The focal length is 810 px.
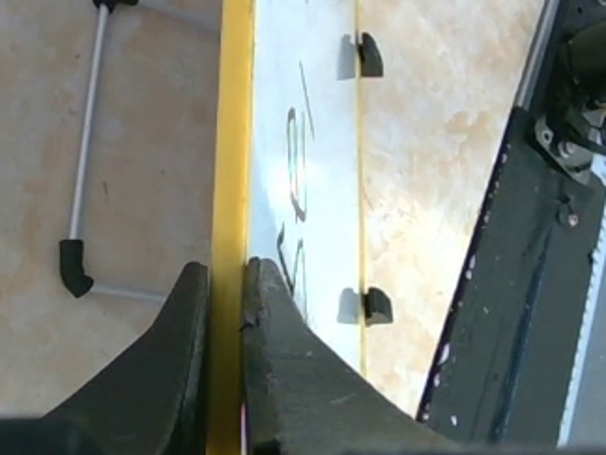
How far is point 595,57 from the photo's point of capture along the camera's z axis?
0.621m

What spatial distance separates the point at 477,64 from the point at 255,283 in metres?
0.498

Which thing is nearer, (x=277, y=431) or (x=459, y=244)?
(x=277, y=431)

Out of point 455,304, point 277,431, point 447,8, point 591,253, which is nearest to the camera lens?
point 277,431

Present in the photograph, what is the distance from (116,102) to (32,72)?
4.4cm

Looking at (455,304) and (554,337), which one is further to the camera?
(554,337)

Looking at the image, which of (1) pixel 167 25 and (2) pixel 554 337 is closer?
(1) pixel 167 25

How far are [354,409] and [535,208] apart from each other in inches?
21.28

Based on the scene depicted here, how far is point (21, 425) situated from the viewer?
1.33 inches

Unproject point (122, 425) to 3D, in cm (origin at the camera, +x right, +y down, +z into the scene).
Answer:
(-1.7, 1.8, 7.5)

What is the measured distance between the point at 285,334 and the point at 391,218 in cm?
40.1

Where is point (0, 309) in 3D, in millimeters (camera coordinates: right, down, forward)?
(-127, 34, 331)

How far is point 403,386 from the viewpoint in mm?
484

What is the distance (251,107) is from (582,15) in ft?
1.978

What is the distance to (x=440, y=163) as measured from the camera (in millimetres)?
542

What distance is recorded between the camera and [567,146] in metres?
0.627

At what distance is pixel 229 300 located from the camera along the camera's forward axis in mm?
123

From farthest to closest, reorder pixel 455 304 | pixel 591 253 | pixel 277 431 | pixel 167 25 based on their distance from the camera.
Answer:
pixel 591 253, pixel 455 304, pixel 167 25, pixel 277 431

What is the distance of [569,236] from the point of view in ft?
2.021

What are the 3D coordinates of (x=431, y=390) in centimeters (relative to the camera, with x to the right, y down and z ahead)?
(7.5, 9.6, 49.8)

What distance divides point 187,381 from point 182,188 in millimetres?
317

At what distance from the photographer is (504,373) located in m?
0.541

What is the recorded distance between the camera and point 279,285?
128 mm
